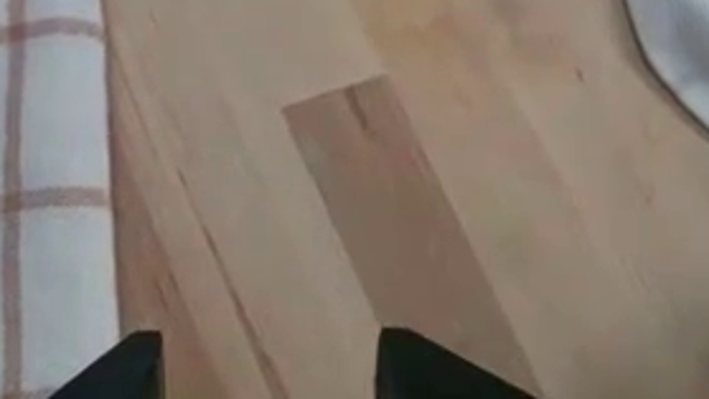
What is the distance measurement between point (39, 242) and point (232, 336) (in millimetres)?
71

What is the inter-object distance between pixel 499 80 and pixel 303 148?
8.3 centimetres

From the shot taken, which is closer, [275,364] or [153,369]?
[153,369]

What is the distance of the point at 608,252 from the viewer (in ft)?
1.03

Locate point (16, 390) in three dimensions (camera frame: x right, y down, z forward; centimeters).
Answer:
(-10.6, 6.0, 24.2)

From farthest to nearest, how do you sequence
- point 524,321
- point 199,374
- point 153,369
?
point 524,321
point 199,374
point 153,369

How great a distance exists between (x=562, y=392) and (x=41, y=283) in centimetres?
17.8

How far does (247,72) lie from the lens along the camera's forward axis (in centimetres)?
30.1

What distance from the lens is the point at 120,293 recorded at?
0.26 m

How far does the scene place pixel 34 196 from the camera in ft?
0.86

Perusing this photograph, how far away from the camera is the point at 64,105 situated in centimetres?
27.7

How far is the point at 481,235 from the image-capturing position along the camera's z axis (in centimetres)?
30.3

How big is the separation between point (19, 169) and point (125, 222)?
0.04 m

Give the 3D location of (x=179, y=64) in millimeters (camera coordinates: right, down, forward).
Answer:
(-64, -49, 295)

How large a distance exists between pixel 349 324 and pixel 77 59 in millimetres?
133

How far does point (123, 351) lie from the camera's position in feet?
0.30

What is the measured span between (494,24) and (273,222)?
0.401 ft

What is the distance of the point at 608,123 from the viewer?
33.4 cm

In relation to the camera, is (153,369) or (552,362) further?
(552,362)

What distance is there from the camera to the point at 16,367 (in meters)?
0.24

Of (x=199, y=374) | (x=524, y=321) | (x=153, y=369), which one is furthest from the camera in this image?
(x=524, y=321)

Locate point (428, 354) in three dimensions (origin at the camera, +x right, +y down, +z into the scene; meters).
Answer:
(0.008, 0.018, 0.097)

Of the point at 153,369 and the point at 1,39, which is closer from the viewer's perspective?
the point at 153,369
